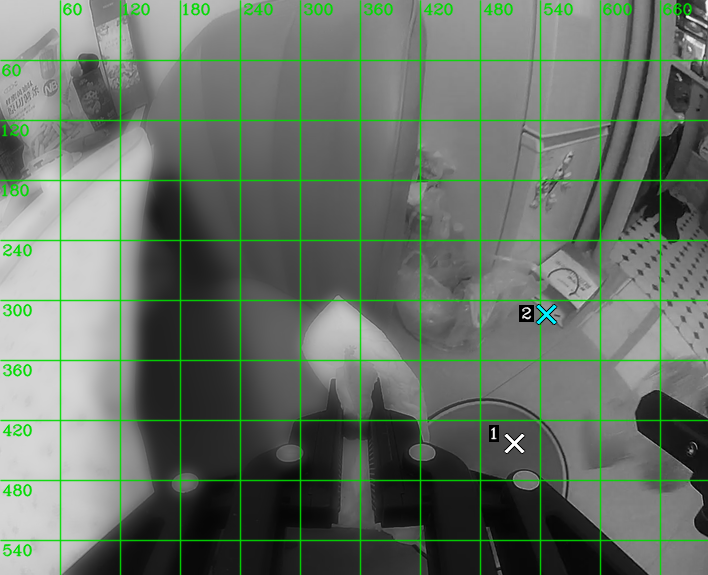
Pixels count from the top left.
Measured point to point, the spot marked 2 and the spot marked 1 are 70.0 centimetres apart.
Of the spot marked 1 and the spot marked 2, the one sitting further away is the spot marked 2.
